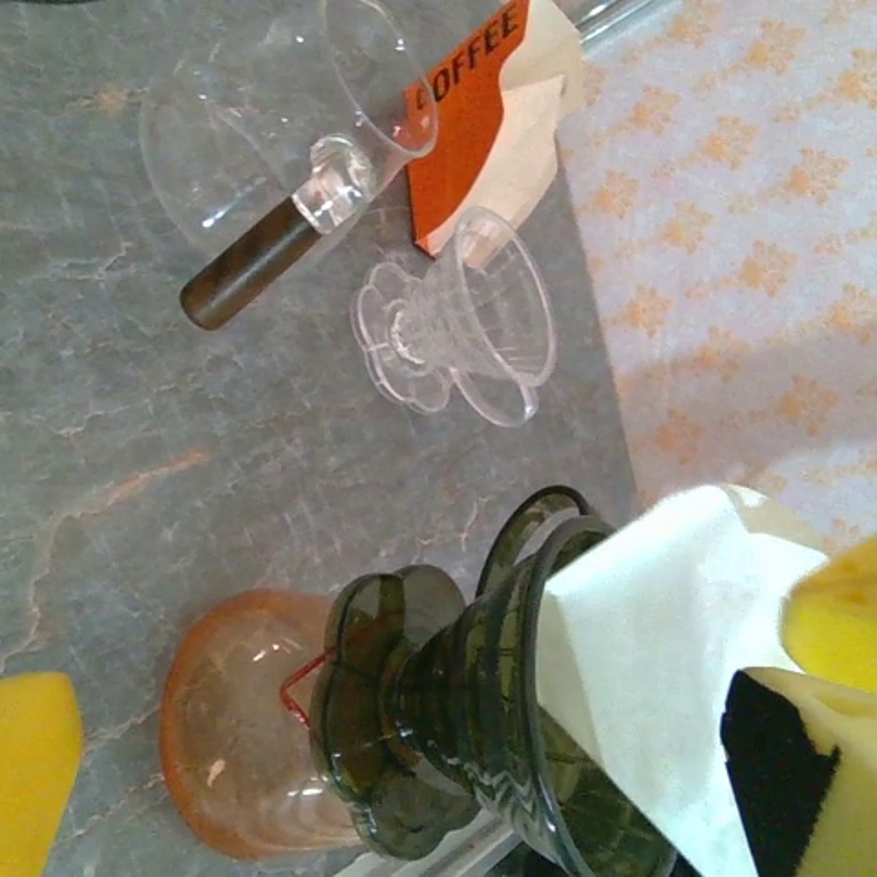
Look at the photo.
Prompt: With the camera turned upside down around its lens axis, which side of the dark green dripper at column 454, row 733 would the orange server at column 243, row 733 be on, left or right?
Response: right

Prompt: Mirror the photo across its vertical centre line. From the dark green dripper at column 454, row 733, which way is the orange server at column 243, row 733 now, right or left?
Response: right

